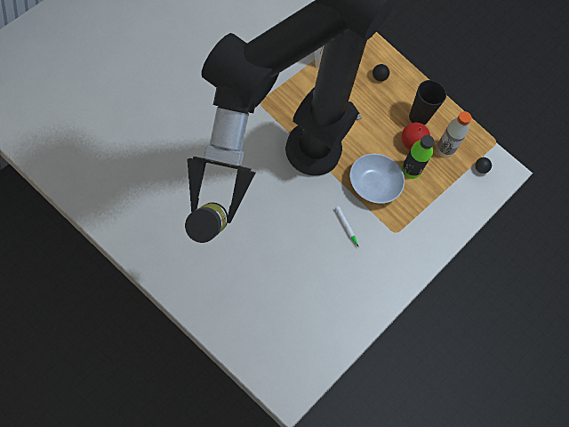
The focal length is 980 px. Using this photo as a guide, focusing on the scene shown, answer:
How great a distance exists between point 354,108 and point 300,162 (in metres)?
0.227

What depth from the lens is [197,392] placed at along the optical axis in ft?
8.714

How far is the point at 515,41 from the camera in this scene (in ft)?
11.063

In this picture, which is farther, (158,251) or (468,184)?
(468,184)

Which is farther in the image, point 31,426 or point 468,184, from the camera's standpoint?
point 31,426

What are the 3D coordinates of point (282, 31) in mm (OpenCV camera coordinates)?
(-4, -325, 1750)

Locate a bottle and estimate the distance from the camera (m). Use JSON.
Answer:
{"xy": [418, 157], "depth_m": 2.257}

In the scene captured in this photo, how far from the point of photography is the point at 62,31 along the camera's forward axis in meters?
2.368

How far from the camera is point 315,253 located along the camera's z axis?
221.4cm

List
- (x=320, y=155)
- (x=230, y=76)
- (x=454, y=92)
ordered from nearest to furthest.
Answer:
(x=230, y=76), (x=320, y=155), (x=454, y=92)

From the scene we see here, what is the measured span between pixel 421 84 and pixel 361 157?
228mm

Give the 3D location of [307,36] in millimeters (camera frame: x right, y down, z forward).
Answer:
(40, -313, 1738)

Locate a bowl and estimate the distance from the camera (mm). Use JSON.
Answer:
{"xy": [377, 178], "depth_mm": 2322}

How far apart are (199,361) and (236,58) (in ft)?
3.807

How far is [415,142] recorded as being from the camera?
226.7 cm

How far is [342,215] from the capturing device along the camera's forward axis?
7.395ft

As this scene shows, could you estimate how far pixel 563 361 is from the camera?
2.869 meters

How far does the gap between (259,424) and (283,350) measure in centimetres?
61.3

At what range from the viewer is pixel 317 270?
7.205 ft
